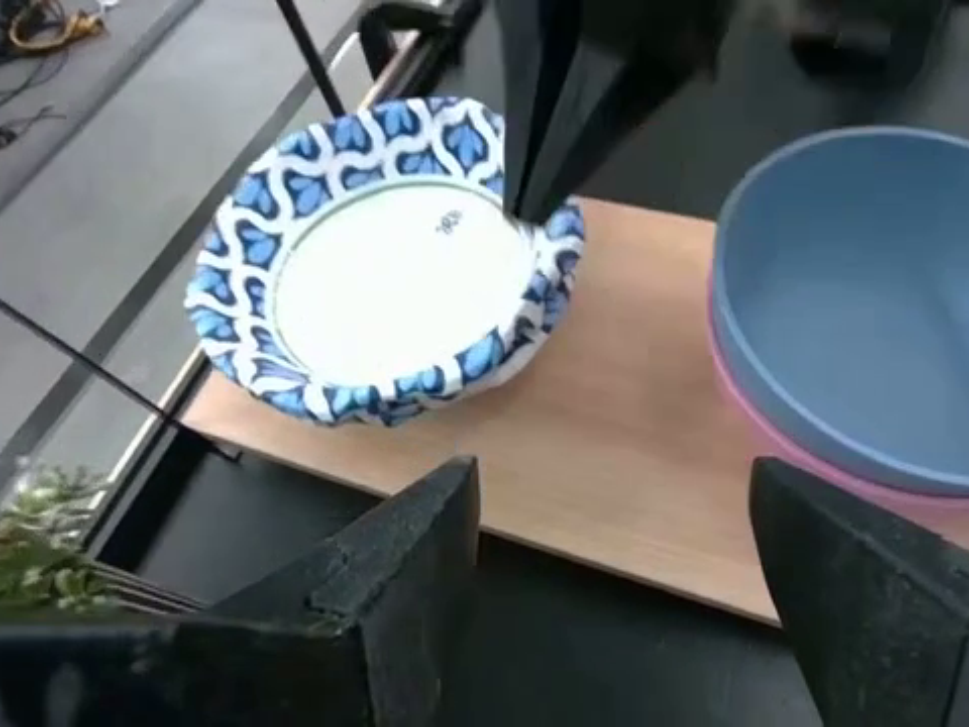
Q: Is the bowl located at (947, 356) rightward of where the gripper currently is?
A: yep
Q: Is the gripper going to be short of the bowl located at (947, 356) even after moving 9 centimetres in the direction it points?
A: yep
